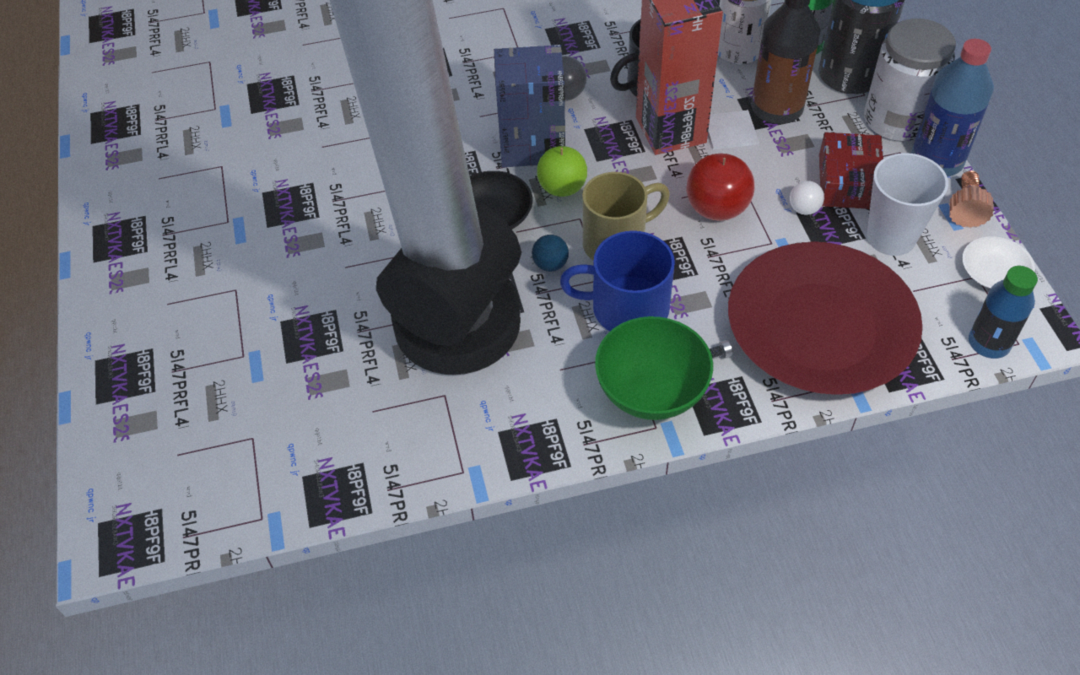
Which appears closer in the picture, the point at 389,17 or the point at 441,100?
the point at 389,17

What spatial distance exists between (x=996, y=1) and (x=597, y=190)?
1.672 m

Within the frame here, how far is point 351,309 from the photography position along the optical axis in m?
1.290

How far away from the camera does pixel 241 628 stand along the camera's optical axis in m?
1.724

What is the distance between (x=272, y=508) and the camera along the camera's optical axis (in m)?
1.143

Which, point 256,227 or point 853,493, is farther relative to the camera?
point 853,493

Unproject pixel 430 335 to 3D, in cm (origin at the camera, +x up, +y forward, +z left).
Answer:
(0.2, 119.5, 11.6)

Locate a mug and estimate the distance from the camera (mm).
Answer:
(617, 202), 1329 mm

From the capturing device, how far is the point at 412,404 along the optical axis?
1.211m

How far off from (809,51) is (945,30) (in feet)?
0.526

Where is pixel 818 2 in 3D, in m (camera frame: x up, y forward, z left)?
(0.429, 1.448, -0.356)

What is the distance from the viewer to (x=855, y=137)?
1.370 m

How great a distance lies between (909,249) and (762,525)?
0.638 meters

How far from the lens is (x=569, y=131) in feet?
4.756

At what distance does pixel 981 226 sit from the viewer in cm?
133.5

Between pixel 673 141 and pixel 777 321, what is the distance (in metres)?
0.289

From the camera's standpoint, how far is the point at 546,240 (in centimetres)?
128.6

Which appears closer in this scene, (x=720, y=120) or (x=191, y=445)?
(x=191, y=445)
